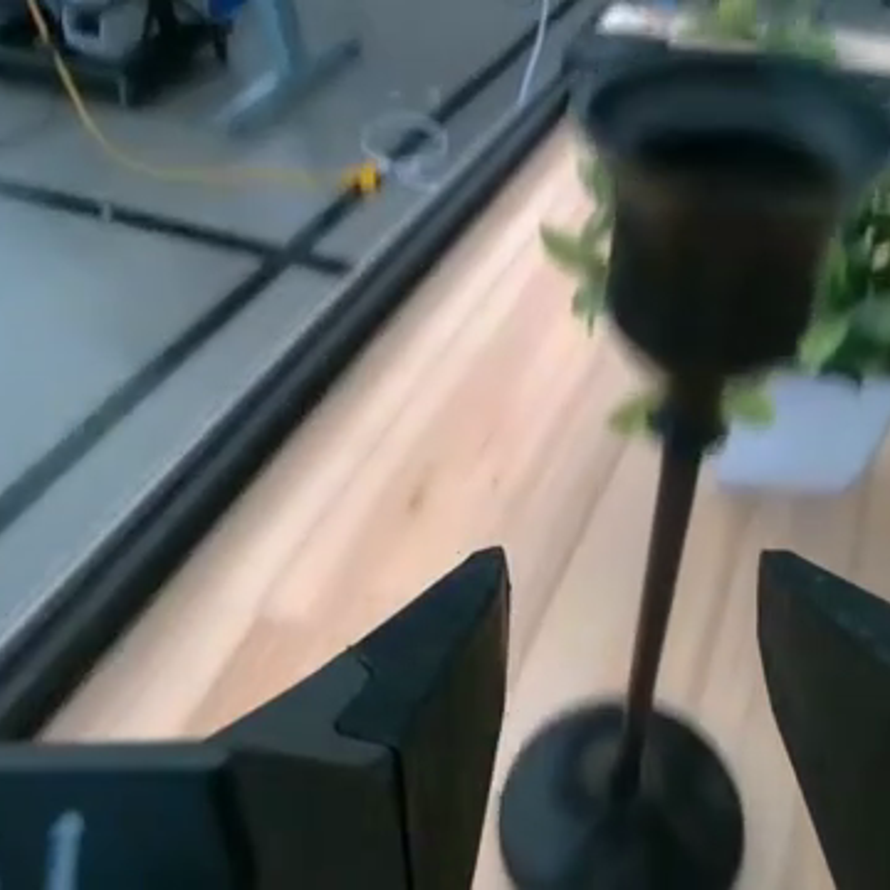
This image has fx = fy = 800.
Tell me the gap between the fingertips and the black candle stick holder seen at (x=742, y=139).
About 59 millimetres.
